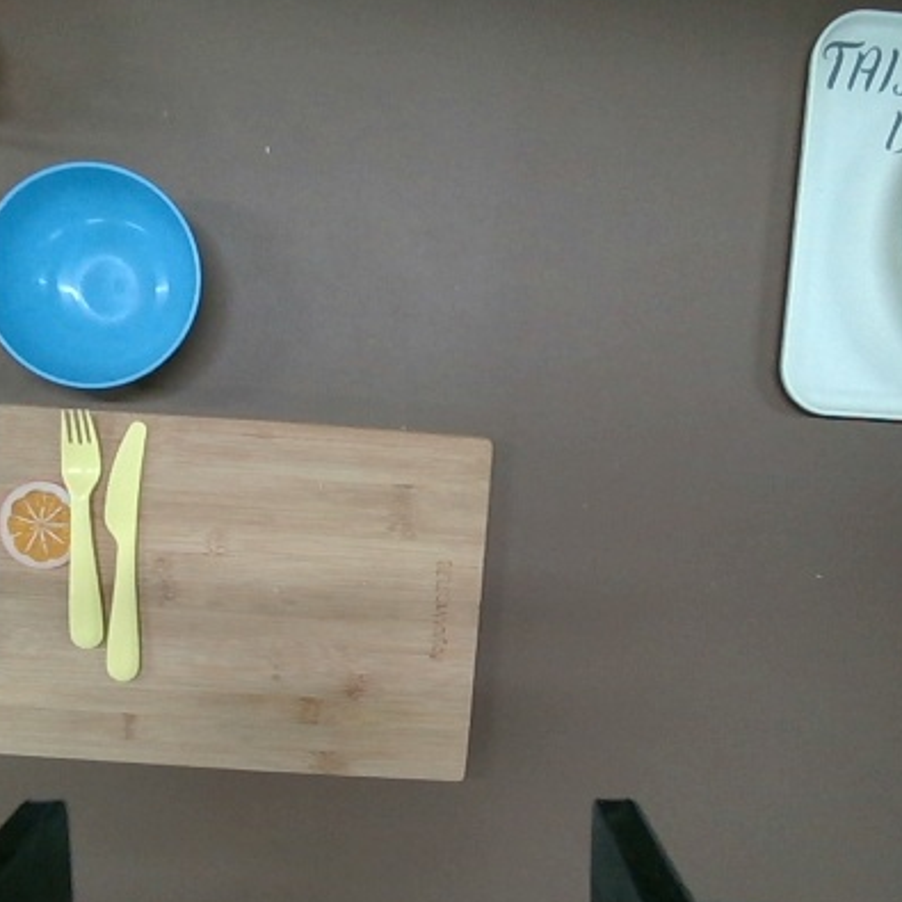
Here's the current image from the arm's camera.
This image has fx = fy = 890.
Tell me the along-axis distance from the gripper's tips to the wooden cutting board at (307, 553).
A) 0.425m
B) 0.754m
A
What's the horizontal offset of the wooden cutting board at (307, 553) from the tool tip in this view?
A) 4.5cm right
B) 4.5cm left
B
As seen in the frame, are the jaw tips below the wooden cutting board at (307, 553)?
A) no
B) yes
B
